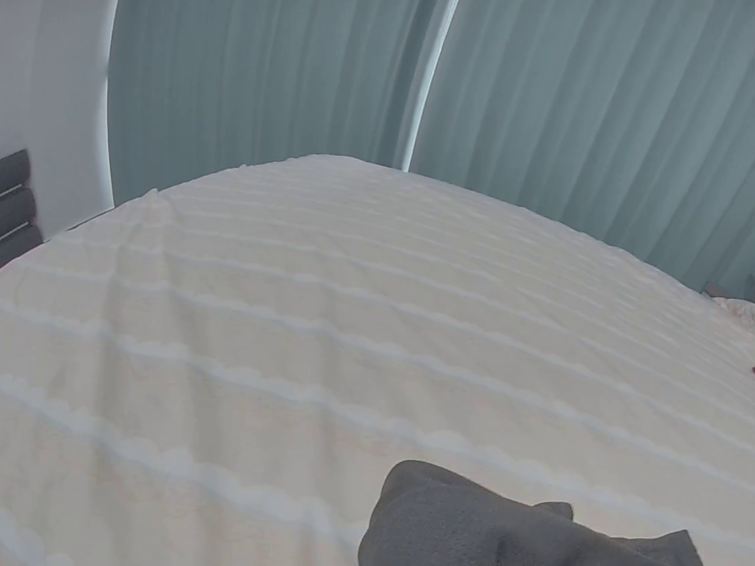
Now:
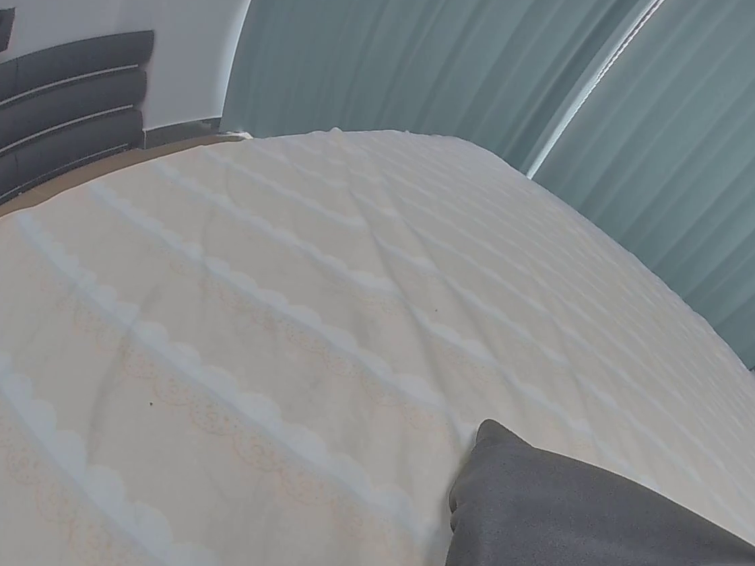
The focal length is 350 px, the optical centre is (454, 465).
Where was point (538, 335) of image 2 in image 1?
[290, 310]
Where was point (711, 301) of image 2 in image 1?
[634, 232]
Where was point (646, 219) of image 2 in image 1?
[536, 170]
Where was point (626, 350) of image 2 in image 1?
[457, 291]
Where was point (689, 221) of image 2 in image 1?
[581, 157]
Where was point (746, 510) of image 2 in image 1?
[679, 436]
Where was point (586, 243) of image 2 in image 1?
[448, 206]
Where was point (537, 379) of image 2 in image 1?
[257, 359]
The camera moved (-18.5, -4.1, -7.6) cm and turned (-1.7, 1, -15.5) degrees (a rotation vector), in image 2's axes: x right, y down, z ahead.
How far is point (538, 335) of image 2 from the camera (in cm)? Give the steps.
Match in image 1: (290, 310)
Lens distortion: too large to triangulate
Depth ~ 33.4 cm
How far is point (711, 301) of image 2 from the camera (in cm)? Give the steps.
Match in image 1: (634, 232)
Lens distortion: too large to triangulate
Depth ~ 125.8 cm
